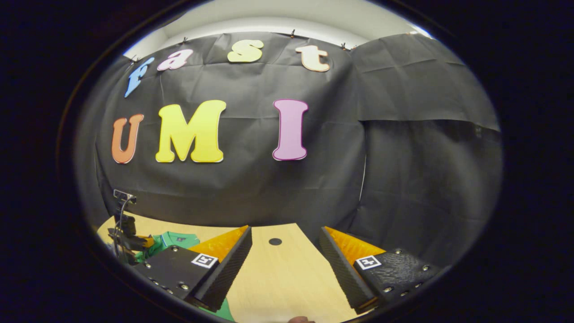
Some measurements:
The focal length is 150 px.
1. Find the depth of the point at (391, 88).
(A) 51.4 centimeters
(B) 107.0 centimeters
A
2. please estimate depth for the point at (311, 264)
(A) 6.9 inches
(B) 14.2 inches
B
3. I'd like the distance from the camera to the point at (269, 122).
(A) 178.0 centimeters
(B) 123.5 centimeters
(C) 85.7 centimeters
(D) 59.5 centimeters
D
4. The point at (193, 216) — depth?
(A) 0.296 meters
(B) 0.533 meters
B
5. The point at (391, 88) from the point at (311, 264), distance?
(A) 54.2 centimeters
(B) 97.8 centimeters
B
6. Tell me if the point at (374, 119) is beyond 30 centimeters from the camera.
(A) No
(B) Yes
B
